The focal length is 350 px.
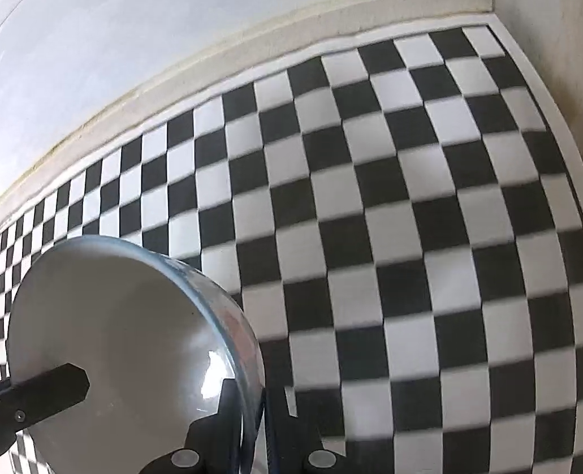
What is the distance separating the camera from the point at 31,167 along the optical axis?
43.2 centimetres

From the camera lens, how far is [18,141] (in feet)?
1.212

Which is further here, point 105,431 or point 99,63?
point 99,63

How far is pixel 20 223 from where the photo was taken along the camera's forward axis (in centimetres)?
49.3

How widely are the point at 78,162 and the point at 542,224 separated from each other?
561 mm

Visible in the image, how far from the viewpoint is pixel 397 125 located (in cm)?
28.1

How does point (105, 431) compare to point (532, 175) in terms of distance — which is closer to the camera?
point (105, 431)

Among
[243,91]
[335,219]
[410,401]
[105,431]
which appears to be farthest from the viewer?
[243,91]

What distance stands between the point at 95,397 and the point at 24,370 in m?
0.039

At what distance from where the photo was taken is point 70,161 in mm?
435

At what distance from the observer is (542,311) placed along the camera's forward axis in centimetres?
20.7

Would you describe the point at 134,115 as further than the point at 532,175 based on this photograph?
Yes

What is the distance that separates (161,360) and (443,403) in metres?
0.198

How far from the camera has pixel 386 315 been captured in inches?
9.82

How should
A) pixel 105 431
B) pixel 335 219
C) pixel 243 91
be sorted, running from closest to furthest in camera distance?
1. pixel 105 431
2. pixel 335 219
3. pixel 243 91

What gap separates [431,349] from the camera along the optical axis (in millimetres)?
231

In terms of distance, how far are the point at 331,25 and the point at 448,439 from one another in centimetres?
38.0

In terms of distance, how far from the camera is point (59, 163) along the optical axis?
0.432 m

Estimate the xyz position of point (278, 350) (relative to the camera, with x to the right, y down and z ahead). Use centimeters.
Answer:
(-1.0, 9.1, 27.1)

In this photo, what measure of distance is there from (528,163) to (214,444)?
292 millimetres

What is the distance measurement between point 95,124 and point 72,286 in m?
0.347

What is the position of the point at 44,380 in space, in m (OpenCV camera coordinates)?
(-0.113, 0.061, 0.119)

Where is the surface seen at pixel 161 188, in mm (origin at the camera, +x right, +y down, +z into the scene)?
(-139, -56, 360)
